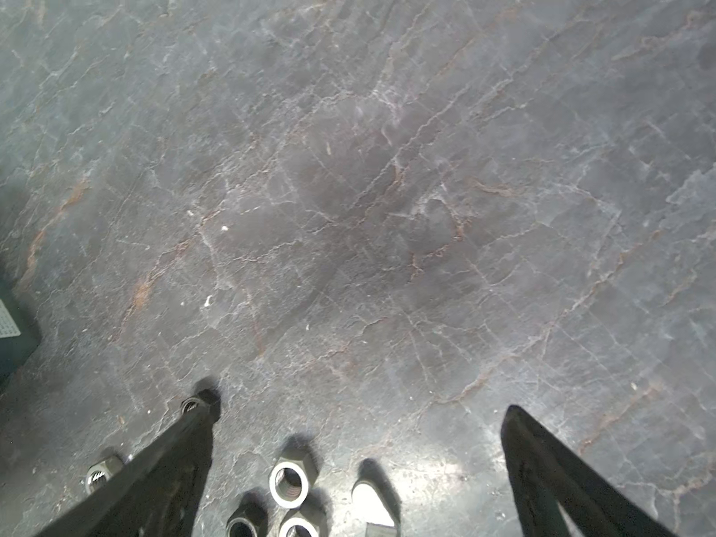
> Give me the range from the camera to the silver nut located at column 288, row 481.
7.1in
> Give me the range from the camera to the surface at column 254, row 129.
8.0in
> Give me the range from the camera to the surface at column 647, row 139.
6.1in
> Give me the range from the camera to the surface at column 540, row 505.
3.2in
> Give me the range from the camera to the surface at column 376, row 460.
6.8in
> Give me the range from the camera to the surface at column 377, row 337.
7.0in
